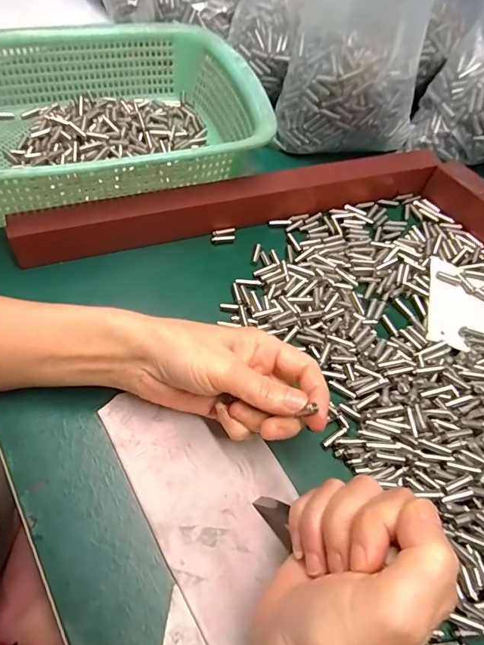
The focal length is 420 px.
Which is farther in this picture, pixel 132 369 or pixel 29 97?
pixel 29 97

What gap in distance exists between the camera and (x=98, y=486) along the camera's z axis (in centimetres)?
25.5

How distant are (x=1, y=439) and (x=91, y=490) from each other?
68mm

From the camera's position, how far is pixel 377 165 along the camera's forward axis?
0.413 m

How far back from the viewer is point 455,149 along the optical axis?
464 millimetres

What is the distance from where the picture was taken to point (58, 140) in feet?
1.288

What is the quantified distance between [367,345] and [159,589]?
0.707ft

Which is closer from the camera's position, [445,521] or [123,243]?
[445,521]

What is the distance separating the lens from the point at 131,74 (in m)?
0.452

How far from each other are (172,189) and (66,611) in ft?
0.991

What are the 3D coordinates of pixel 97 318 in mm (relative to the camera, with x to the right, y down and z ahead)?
(-89, -3, 249)

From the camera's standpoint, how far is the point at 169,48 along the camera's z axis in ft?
1.456

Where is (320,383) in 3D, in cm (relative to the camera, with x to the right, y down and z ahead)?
(4.4, 3.5, 24.8)

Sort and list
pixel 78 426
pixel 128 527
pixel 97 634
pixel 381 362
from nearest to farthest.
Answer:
pixel 97 634 → pixel 128 527 → pixel 78 426 → pixel 381 362

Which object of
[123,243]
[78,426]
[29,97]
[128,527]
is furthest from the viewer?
[29,97]

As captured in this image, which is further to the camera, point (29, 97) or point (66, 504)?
point (29, 97)

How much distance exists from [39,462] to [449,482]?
25.8 cm

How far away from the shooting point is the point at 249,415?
0.826 ft

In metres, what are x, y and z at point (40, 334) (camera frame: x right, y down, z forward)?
(-0.123, 0.007, 0.246)

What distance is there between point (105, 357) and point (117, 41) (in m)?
0.360

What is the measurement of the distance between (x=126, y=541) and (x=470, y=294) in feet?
1.084

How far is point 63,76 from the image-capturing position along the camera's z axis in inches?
16.77

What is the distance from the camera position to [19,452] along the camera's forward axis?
0.257 m
